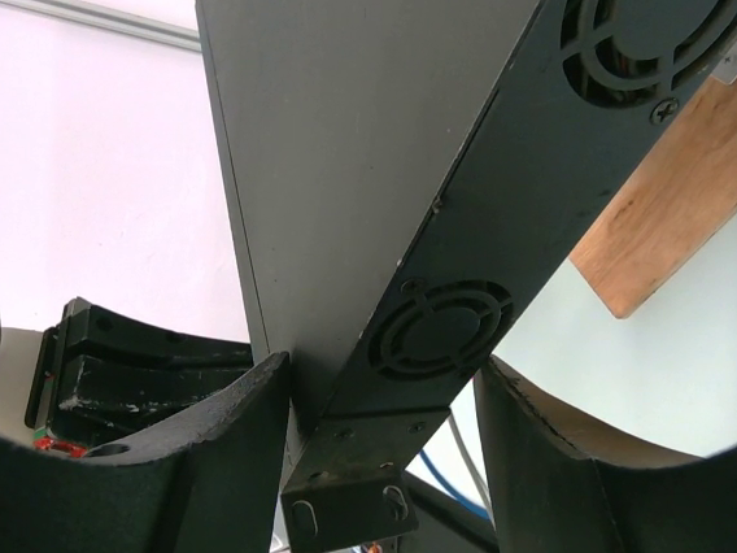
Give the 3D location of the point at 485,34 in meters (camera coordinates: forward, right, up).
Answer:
(0.078, 0.018, 0.038)

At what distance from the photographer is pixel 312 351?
13.7 centimetres

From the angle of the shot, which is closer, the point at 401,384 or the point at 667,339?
the point at 401,384

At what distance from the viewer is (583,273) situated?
422 millimetres

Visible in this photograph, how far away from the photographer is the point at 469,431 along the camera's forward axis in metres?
0.559

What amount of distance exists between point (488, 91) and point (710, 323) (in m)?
0.345

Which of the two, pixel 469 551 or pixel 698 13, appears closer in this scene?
pixel 698 13

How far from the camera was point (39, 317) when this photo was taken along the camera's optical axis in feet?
2.686

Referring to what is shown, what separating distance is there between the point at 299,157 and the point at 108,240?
82.5 cm

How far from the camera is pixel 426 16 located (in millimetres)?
94

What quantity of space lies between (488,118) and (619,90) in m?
0.024

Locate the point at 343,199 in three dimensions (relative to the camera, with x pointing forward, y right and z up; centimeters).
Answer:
(12.4, -0.6, 1.9)

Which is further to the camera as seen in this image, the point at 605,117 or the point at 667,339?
the point at 667,339

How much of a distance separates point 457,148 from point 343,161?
48 mm

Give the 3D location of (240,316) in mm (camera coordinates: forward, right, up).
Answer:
(972, -241, -75)

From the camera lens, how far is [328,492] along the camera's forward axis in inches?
6.27

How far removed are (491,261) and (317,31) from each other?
0.093 m

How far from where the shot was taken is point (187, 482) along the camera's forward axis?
0.071 meters

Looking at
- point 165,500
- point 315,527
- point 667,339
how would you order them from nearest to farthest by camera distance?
point 165,500 → point 315,527 → point 667,339

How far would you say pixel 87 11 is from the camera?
33.12 inches

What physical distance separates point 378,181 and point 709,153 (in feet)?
1.075

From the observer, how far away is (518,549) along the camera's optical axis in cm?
9.5

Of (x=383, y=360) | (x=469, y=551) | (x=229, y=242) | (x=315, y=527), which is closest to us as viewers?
(x=383, y=360)
